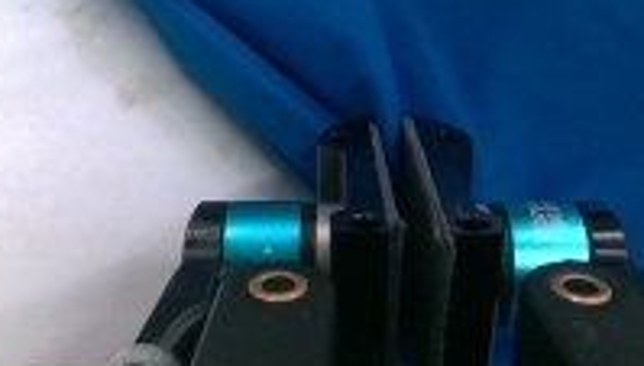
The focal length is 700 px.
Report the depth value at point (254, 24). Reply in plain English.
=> The distance between the lens and point (254, 24) is 0.108 m.
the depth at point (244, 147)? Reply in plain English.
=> The distance between the lens and point (244, 147) is 0.106 m.
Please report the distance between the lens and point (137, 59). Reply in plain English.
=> Relative to the camera, point (137, 59) sits at a depth of 0.120 m.
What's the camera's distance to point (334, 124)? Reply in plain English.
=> Along the camera's viewing axis, point (334, 124) is 0.104 m out.
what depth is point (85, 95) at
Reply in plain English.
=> Point (85, 95) sits 0.115 m from the camera.
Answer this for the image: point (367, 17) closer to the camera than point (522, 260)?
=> nope
